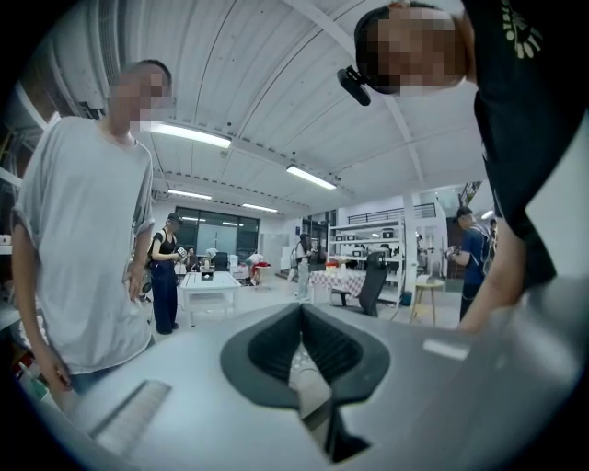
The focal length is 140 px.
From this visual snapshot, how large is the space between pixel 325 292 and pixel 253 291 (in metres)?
1.848

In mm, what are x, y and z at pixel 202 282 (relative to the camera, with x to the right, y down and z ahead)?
(-1007, 515, 1271)

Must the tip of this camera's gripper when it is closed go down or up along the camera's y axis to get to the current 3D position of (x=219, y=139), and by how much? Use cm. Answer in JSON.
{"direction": "up", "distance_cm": 125.9}

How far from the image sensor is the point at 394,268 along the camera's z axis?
3.004 metres

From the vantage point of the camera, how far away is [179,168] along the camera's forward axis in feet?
8.162

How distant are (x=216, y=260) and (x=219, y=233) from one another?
3.249 ft

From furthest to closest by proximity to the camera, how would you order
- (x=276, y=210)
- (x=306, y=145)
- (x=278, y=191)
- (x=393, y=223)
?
1. (x=276, y=210)
2. (x=278, y=191)
3. (x=393, y=223)
4. (x=306, y=145)

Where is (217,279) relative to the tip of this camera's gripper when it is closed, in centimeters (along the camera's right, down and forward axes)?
(-94.5, 47.8, 137.2)

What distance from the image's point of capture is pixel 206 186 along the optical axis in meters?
3.172

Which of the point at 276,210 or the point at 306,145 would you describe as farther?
the point at 276,210

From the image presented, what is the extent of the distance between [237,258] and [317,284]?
337.0 centimetres

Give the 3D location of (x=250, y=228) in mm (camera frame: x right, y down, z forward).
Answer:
(-1652, -222, 4877)

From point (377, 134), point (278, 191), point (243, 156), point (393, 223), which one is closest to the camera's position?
point (377, 134)

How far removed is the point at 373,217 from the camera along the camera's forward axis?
680.1 cm

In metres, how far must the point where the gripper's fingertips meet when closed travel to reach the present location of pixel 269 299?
3.230

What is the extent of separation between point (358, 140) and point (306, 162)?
3.512 feet

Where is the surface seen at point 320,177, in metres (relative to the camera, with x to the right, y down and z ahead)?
(0.460, -1.096, 2.497)

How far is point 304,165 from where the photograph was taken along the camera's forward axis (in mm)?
2665

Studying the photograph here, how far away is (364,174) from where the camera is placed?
2.780 m

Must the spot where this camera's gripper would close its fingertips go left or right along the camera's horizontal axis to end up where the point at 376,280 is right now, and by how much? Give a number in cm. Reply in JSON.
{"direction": "right", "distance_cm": 80.1}

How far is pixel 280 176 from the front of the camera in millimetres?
3122

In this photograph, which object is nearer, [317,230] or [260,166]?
[260,166]

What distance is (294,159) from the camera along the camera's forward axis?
2.489m

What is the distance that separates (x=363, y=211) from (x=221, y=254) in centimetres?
676.7

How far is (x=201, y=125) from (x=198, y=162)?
1120 millimetres

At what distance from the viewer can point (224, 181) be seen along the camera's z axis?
332.1 cm

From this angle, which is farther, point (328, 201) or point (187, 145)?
point (328, 201)
